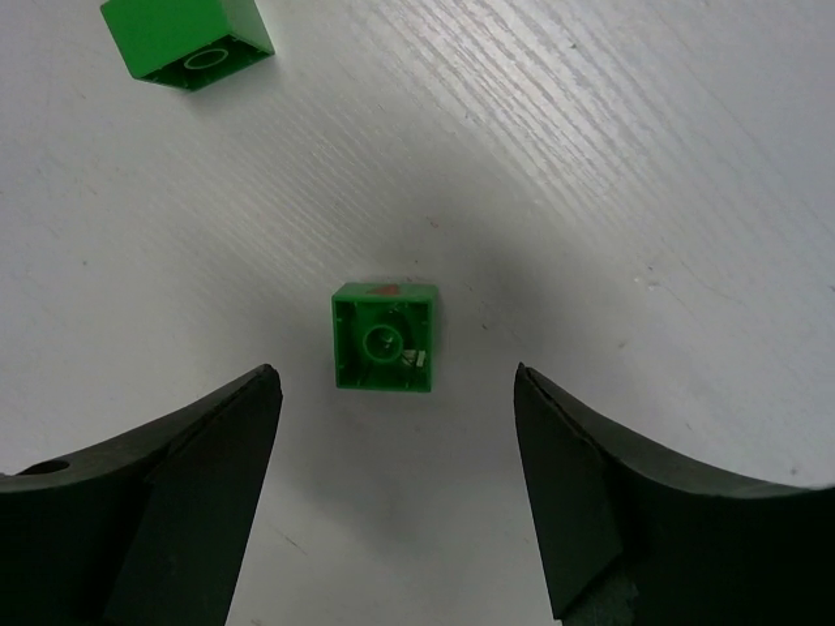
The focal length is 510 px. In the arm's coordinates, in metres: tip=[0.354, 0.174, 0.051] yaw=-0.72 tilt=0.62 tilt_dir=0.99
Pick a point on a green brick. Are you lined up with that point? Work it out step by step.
Green brick: pixel (184, 44)
Where the gripper would land, going straight down: (404, 356)
Offset right in the picture ≈ -0.057 m
Offset up in the picture ≈ 0.091 m
Picture right, in the arm's axes = (cos(yaw), sin(yaw)) = (cos(-0.72), sin(-0.72)) = (0.752, -0.659)
Picture up, in the arm's axes = (-sin(yaw), cos(yaw)) = (0.659, 0.752)
Move = offset right × picture right + offset up × picture up = -0.057 × (0.752, -0.659) + 0.091 × (0.659, 0.752) = (0.017, 0.106) m
New position = tip + move = (0.354, 0.174) + (0.017, 0.106) = (0.371, 0.280) m
Distance to move = √(0.017² + 0.106²) = 0.107 m
Lined up (within 0.02 m)? 0.107 ≥ 0.02, so no
